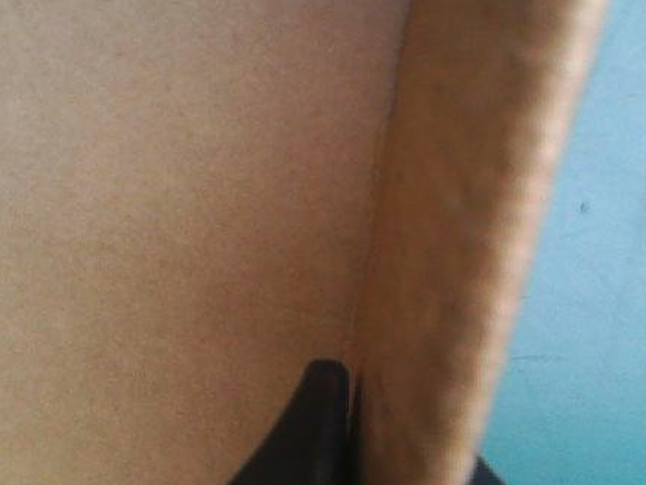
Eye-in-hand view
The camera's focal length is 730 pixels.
Prompt: When you look at this picture and think about how far things are from the camera, which would you say is nearer, pixel (626, 136) or pixel (448, 453)? Tell me briefly.
Response: Pixel (448, 453) is nearer.

Prompt: When you look at this picture and think about how far things are from the camera, which would you say is nearer, pixel (296, 441) or pixel (623, 166)? Tell me briefly.
Response: Pixel (296, 441) is nearer.

Prompt: Is pixel (565, 272) less than 12 centimetres from the camera?
Response: no

Prompt: Find the distance between pixel (543, 314) and the camera. Use cm. Tell me briefly.
Response: Depth: 24.2 centimetres.

Prompt: Estimate the distance that separates pixel (623, 166) and pixel (543, 314). Use cm. Tell me briefly.
Response: Just about 5.5 centimetres.

